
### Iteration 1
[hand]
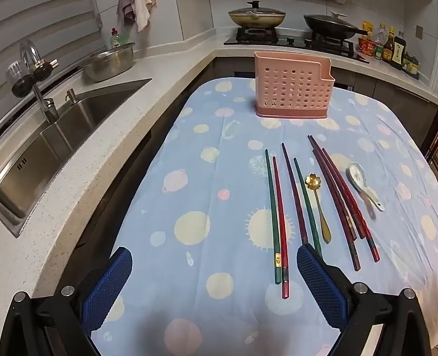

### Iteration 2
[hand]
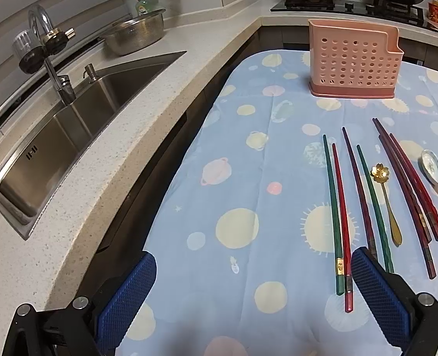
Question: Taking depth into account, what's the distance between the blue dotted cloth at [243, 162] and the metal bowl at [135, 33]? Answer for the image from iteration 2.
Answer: About 70.1 centimetres, straight-line.

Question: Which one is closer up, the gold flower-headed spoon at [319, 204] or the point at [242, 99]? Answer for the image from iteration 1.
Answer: The gold flower-headed spoon at [319, 204] sits closer.

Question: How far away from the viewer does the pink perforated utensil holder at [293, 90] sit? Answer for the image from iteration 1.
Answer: 39.3 centimetres from the camera.

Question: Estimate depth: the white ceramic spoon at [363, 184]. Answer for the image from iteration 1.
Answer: 28.9 centimetres or so.

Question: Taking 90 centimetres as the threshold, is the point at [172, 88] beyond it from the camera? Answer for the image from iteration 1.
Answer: no

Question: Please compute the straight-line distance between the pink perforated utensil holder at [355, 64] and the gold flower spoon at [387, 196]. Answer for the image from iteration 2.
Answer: Around 25.2 centimetres.

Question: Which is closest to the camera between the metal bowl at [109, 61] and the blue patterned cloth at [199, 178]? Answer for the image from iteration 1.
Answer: The blue patterned cloth is the nearer one.

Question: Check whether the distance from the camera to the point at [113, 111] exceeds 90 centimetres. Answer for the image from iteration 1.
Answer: no

